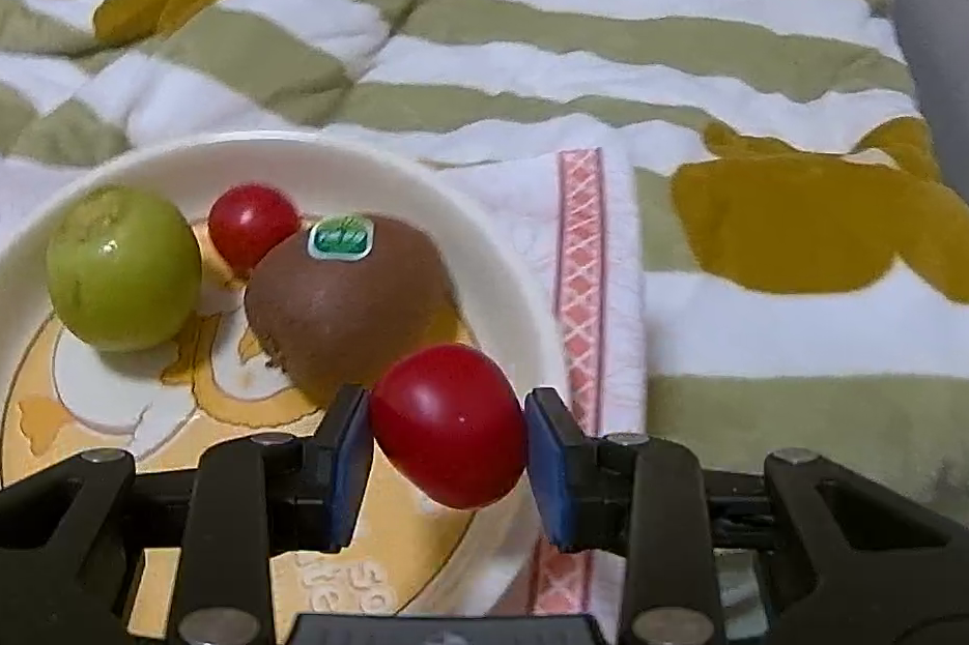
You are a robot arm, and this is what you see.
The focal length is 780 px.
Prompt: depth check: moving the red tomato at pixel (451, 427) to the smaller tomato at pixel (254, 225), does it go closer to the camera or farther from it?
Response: farther

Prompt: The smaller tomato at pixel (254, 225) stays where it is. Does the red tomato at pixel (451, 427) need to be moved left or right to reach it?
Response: left

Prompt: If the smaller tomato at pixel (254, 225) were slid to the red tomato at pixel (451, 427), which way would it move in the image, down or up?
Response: down

